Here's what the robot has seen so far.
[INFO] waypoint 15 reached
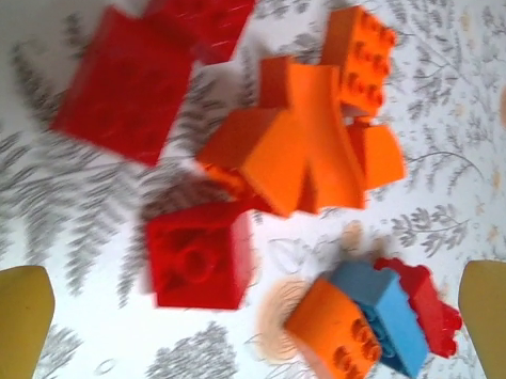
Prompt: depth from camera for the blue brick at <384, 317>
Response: 20.0cm

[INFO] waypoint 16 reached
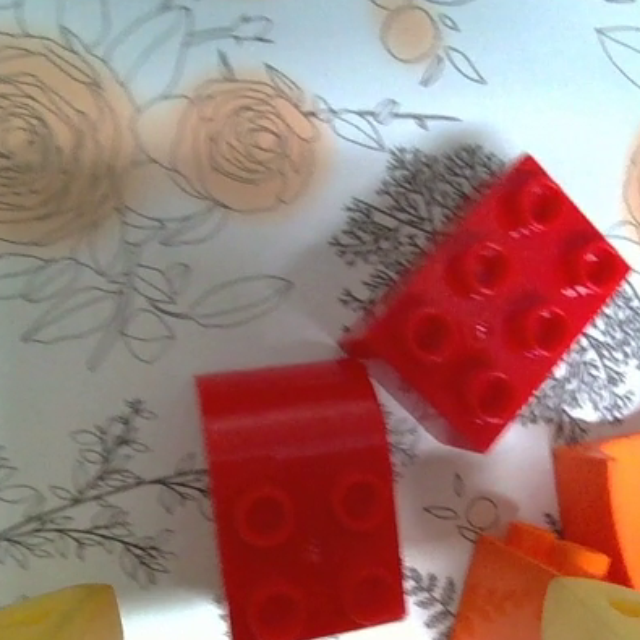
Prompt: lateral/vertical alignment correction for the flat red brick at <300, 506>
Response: left by 0.5cm, up by 0.8cm

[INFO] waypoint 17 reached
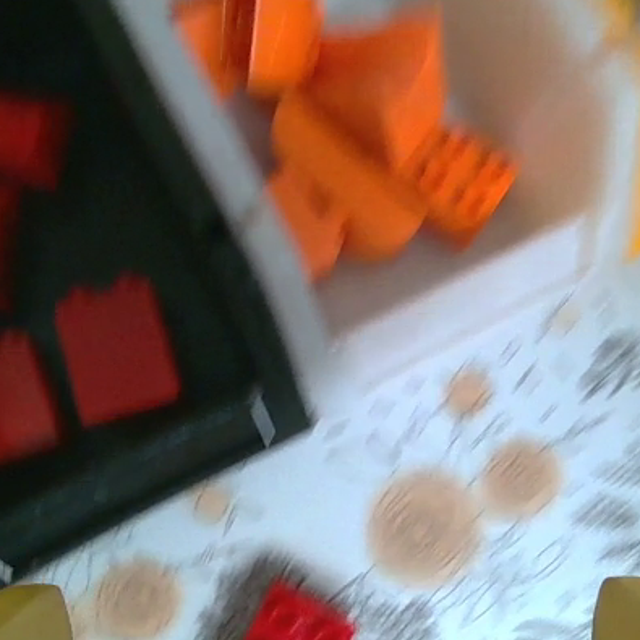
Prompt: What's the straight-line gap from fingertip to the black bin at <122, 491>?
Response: 11.4cm

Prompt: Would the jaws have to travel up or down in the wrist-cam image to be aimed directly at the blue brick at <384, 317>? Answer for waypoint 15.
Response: down

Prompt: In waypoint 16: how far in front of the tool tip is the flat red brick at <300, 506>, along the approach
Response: 1.5cm

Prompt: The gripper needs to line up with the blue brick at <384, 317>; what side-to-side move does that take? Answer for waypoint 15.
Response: right by 6.4cm

